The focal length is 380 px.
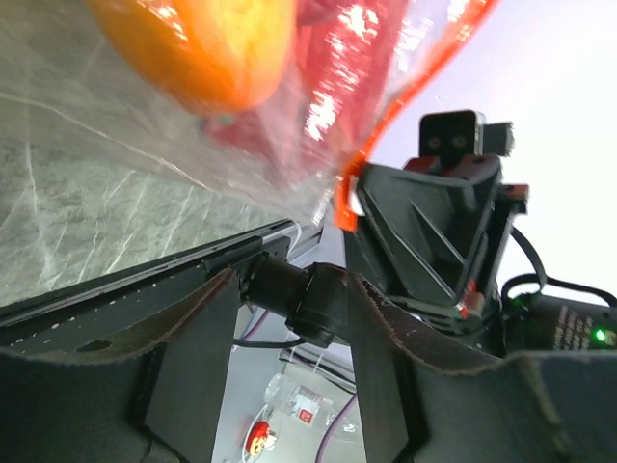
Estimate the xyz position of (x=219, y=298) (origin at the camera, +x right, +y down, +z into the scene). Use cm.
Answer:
(-2.7, 2.0, 11.6)

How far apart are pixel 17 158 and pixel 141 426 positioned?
166mm

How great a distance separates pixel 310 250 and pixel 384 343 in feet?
2.10

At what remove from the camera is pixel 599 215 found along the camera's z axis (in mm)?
587

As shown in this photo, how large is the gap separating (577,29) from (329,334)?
1.892 feet

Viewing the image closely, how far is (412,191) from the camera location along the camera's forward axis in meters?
0.17

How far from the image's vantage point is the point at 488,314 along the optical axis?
241 mm

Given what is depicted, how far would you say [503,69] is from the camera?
593 millimetres

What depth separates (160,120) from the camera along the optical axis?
0.25 m

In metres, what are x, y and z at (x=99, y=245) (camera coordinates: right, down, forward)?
(-0.131, 0.007, 0.237)

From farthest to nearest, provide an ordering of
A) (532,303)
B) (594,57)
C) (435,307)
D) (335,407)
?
(335,407), (594,57), (532,303), (435,307)

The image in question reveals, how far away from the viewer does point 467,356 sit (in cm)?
6.8

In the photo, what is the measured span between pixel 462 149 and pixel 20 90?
254 millimetres

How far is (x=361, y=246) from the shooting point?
0.572 feet

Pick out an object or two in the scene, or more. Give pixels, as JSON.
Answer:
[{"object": "zipper", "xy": [423, 86]}]

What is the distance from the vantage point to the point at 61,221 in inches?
8.06

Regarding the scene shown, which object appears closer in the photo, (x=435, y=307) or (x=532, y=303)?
(x=435, y=307)

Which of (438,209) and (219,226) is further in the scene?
(219,226)
